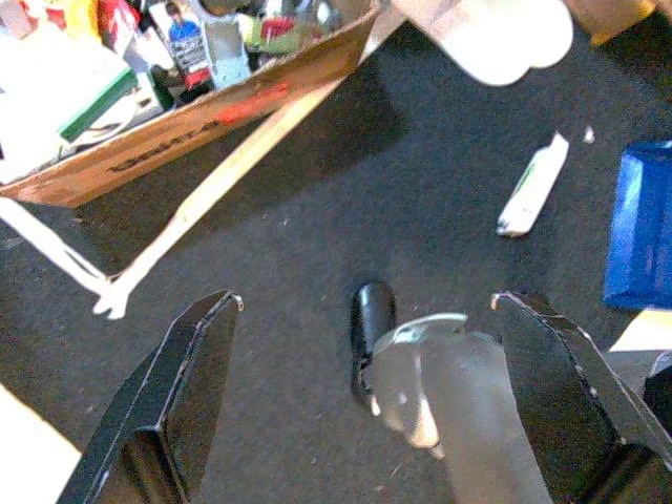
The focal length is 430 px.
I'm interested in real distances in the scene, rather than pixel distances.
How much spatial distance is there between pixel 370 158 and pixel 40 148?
1.438 feet

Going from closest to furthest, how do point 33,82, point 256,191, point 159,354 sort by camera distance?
point 159,354 < point 33,82 < point 256,191

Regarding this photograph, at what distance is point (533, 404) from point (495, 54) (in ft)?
2.38

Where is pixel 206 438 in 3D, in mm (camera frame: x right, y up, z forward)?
(-27, -37, 85)

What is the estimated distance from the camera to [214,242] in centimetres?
64.6

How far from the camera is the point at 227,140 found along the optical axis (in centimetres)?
64.0

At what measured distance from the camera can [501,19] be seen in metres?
0.69

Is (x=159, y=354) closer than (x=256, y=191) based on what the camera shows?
Yes

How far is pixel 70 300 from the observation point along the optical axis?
2.055 ft

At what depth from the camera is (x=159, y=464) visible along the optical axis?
69mm

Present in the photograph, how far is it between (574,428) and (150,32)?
606 millimetres

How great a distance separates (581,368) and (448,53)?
0.71 m

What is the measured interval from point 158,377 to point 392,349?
0.31 m

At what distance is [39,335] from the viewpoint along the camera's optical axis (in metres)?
0.63

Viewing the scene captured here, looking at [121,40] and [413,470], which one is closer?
[121,40]

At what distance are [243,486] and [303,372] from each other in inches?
7.98

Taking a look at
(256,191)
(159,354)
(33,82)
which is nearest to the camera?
(159,354)

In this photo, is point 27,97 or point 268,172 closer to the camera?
point 27,97

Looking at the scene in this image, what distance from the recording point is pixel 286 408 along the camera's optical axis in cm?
67.0

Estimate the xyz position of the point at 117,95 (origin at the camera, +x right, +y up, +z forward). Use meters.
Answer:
(-0.271, 0.192, 0.511)

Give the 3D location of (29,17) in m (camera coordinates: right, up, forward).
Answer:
(-0.359, 0.272, 0.487)

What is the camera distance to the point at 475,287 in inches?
27.62

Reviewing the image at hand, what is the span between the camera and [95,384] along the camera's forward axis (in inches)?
25.03
